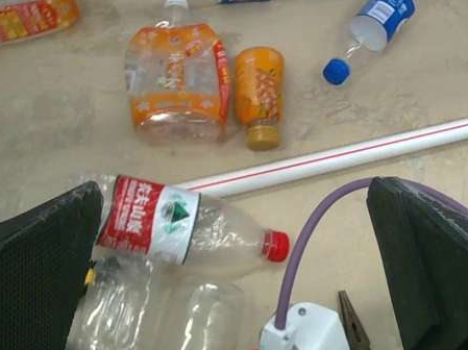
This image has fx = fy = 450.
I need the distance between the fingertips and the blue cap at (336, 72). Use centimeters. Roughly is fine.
Around 43 cm
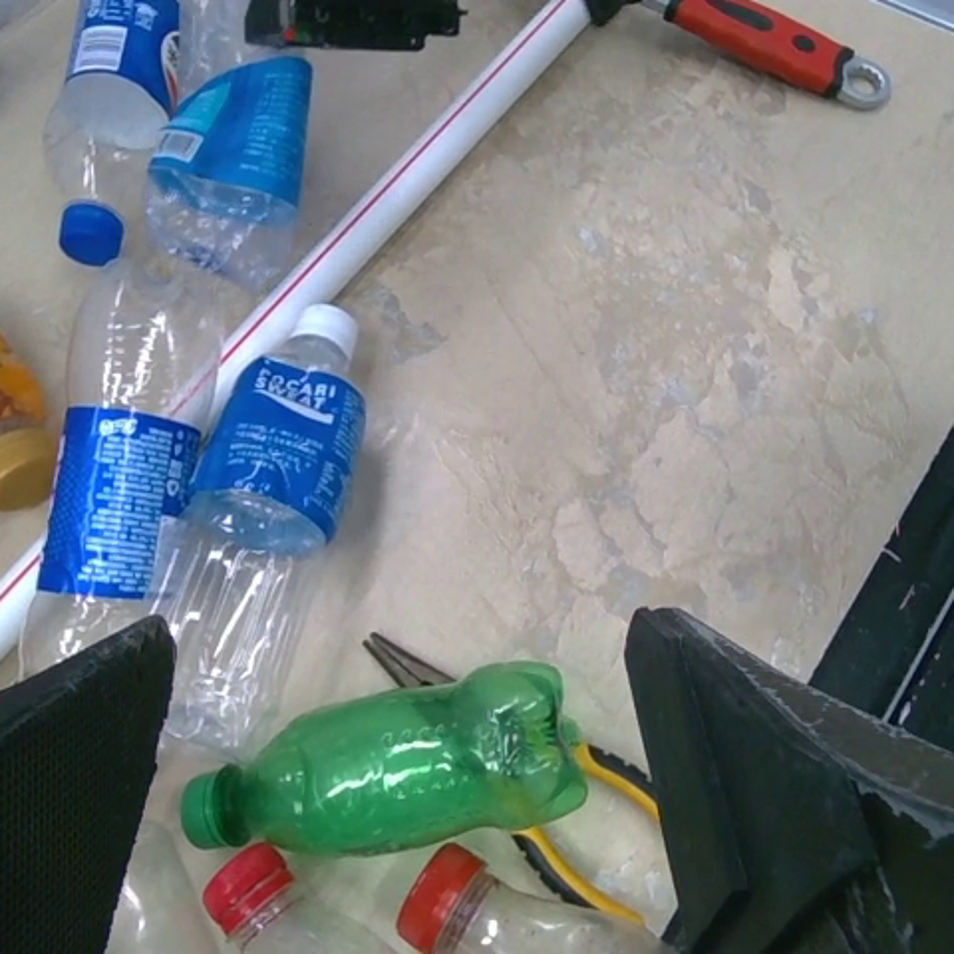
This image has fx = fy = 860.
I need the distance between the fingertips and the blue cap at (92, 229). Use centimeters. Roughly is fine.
Around 37 cm
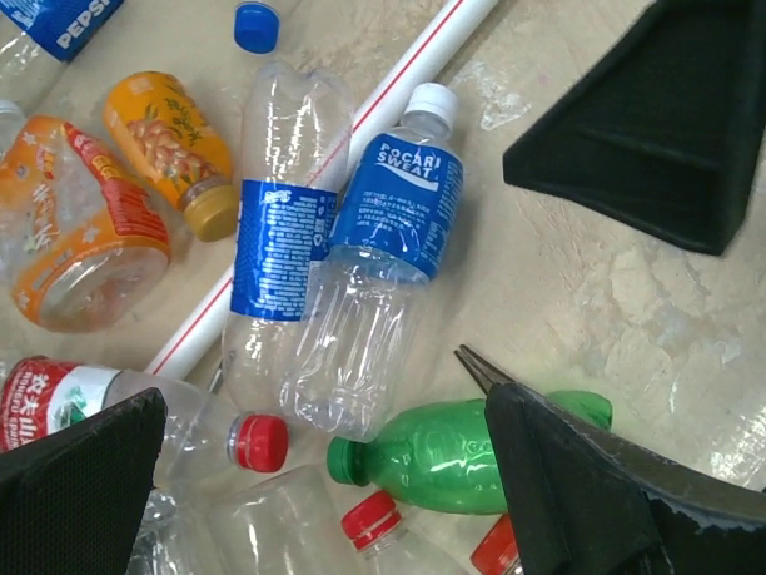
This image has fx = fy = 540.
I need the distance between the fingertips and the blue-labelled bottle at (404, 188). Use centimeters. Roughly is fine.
Around 17 cm
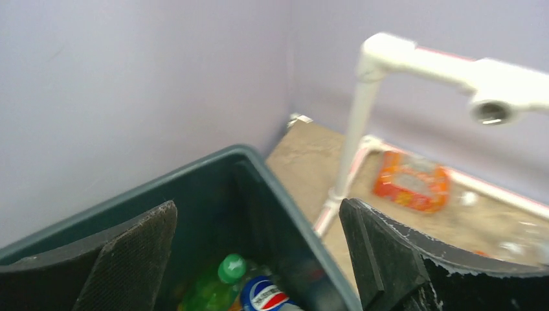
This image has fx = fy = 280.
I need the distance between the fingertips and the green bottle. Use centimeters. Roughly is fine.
Around 35 cm
